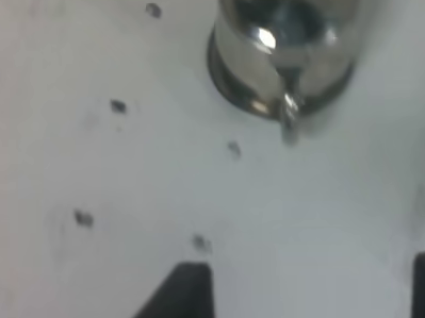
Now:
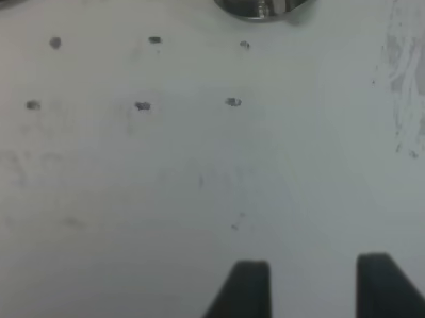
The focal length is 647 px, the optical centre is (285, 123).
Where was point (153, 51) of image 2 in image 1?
[113, 126]
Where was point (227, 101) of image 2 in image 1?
[193, 240]
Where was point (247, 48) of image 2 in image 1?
[237, 155]
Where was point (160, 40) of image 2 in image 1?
[125, 110]
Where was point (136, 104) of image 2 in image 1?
[76, 214]
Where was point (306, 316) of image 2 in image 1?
out of view
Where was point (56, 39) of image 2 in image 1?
out of view
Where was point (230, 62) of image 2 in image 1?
[210, 173]
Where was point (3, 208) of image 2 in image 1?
out of view
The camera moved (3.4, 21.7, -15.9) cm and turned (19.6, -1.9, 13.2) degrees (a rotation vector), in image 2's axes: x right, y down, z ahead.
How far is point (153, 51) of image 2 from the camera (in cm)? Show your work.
In image 1: (113, 126)
Lens distortion: small
With the camera's turn undone = (113, 126) rotated by (-19.6, 1.9, -13.2) degrees = (156, 395)
Shift in y = 395 - 51 = 344 px
Pixels from centre = 395 - 123 = 272 px
Depth = (focal length * move down - pixels from centre * move ahead) / shift = (647 * 21.7 - 272 * (-15.9)) / 344 = (14039.9 - (-4324.8)) / 344 = 18364.7 / 344 = 53.4 cm
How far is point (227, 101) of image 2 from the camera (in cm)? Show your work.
In image 1: (193, 240)
Lens distortion: small
With the camera's turn undone = (193, 240) rotated by (-19.6, 1.9, -13.2) degrees = (265, 510)
Shift in y = 510 - 101 = 409 px
Pixels from centre = 510 - 123 = 387 px
Depth = (focal length * move down - pixels from centre * move ahead) / shift = (647 * 21.7 - 387 * (-15.9)) / 409 = (14039.9 - (-6153.3)) / 409 = 20193.2 / 409 = 49.4 cm
